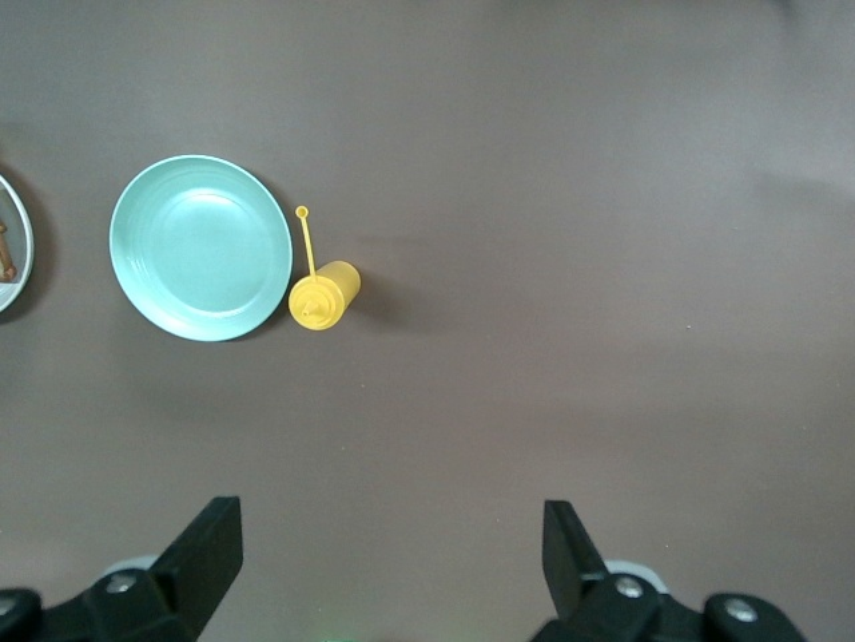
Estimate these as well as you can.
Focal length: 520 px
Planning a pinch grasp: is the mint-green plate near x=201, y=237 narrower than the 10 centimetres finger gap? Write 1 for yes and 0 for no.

0

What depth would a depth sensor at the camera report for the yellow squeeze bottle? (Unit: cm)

43 centimetres

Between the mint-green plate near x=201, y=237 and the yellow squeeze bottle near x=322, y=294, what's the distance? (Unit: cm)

23 centimetres

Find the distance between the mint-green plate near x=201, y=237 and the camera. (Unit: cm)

57 centimetres

